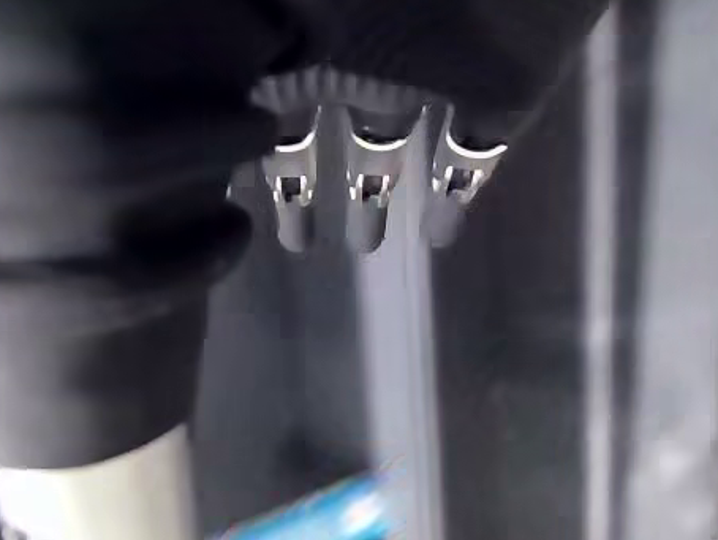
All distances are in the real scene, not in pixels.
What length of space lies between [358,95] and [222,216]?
33mm

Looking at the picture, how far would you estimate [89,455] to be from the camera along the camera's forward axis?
2.42 inches

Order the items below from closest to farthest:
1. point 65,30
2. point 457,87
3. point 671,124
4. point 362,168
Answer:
1. point 65,30
2. point 457,87
3. point 362,168
4. point 671,124

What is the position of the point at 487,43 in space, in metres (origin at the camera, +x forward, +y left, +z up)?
(0.075, -0.017, 0.031)

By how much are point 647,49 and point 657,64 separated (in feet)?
0.056

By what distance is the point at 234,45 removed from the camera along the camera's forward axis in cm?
5.4

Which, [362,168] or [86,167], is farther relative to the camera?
[362,168]

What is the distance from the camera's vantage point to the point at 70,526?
0.065m

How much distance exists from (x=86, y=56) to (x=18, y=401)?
42 mm

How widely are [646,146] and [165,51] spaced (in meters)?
0.597

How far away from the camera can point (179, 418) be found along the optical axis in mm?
70

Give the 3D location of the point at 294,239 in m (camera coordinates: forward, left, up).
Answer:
(0.173, 0.023, 0.011)

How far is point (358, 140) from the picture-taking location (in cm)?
14.0

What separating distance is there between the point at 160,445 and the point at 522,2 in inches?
3.12

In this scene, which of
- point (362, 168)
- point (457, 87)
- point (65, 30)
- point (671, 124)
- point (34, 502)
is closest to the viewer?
point (65, 30)

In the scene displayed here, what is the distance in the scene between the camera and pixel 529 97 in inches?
3.49

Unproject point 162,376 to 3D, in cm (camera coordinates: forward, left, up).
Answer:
(6.3, 2.8, -1.5)

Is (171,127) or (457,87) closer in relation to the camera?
(171,127)

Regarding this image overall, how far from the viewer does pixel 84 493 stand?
63 mm

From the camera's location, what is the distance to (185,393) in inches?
2.78

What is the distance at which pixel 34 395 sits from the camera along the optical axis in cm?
5.4

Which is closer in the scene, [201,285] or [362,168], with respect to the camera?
[201,285]
